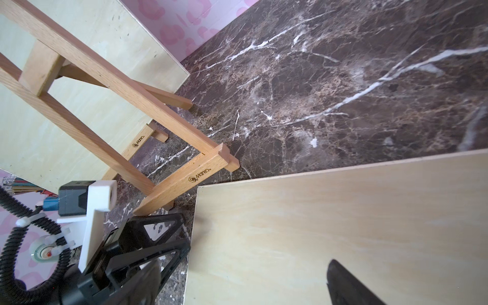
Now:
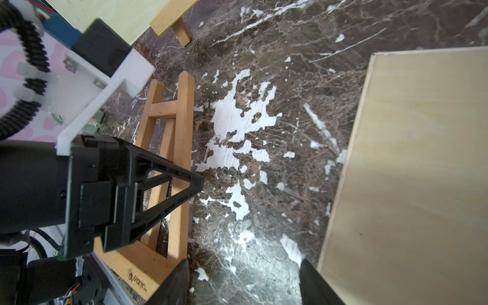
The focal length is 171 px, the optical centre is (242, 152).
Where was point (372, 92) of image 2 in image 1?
[199, 207]
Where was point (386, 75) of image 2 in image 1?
[203, 197]
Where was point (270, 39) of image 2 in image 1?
[166, 176]
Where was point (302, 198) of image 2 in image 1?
[178, 281]
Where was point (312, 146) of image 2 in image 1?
hidden
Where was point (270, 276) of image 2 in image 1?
out of view
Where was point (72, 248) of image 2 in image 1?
moved
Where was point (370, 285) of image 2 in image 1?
out of view
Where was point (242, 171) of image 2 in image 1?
hidden
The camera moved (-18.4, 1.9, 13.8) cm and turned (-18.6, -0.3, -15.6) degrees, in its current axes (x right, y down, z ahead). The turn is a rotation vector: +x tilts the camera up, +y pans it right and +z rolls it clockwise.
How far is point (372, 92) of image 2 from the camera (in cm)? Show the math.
In image 1: (199, 207)
Lens distortion: small
With the camera's turn undone = (199, 207) rotated by (18.6, 0.3, 15.6) degrees = (196, 138)
Parallax in x = 196 − 372 = -176 px
Pixels from centre = 196 − 242 = -46 px
Depth = (focal length × move right − pixels from centre × move ahead) ÷ parallax = (171 × (-18.4) − (-46) × 13.8) ÷ (-176) = (-3146.4 − (-634.8)) ÷ (-176) = -2511.6 ÷ (-176) = 14.3 cm
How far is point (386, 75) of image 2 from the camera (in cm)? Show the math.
In image 1: (203, 197)
Lens distortion: small
With the camera's turn undone = (203, 197) rotated by (18.6, 0.3, 15.6) degrees = (202, 129)
Parallax in x = 202 − 386 = -184 px
Pixels from centre = 202 − 242 = -40 px
Depth = (focal length × move right − pixels from centre × move ahead) ÷ parallax = (171 × (-18.4) − (-40) × 13.8) ÷ (-184) = (-3146.4 − (-552)) ÷ (-184) = -2594.4 ÷ (-184) = 14.1 cm
